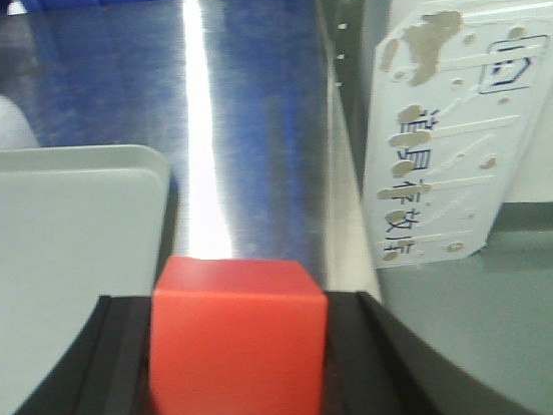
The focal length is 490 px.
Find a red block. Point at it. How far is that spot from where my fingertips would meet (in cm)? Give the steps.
Where the fingertips would meet: pixel (235, 316), depth ≈ 12.0 cm
Red block: pixel (237, 337), depth ≈ 9.4 cm
Forward = object depth − fingertip depth = 9.4 − 12.0 = -2.6 cm
Right of the fingertips ≈ 0.0 cm
Down from the fingertips ≈ -0.3 cm
Total distance = √(forward² + right² + down²) = √((-2.6)² + 0.0² + (-0.3)²) = 2.6 cm
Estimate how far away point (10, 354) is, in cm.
26.4
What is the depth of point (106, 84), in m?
0.431
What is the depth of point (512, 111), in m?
0.863
